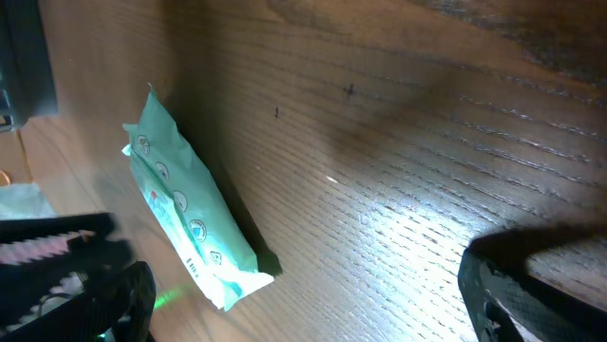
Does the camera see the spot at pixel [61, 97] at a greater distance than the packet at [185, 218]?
Yes.
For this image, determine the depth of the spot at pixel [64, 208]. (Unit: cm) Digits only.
55.7
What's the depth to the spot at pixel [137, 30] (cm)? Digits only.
19.8
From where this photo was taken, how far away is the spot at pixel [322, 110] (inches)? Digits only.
4.6
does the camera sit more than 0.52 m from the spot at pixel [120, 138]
No.
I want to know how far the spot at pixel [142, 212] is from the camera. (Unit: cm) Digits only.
27.9
